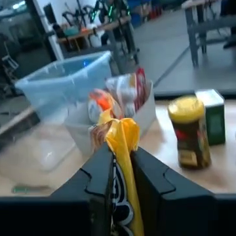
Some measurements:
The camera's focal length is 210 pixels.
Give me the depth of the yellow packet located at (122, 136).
96 millimetres
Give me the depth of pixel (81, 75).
481 millimetres
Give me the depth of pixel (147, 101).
463 millimetres
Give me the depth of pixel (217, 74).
2593 millimetres
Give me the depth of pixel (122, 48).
3741 millimetres
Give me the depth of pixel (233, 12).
2961 millimetres
